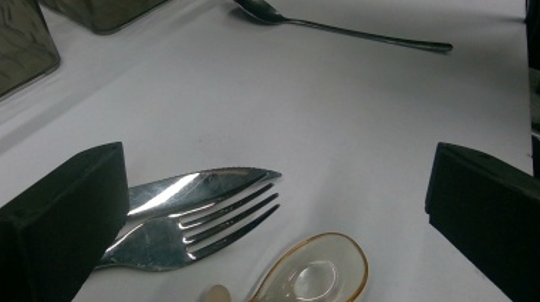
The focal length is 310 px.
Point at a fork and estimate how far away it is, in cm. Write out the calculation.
Pixel: (155, 248)
Endpoints: (181, 212), (195, 261)
Size in pixels = sqrt((195 - 181)**2 + (261 - 212)**2) = 51 px
Physical size ~ 2.1 cm
Depth = focal length * physical size / size in pixels = 310 * 2.1 / 51 = 12.8 cm
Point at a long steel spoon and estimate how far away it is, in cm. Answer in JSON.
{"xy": [257, 7], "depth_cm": 23.1}
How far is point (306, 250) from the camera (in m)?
0.131
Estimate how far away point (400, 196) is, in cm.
15.4
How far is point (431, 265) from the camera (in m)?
0.133
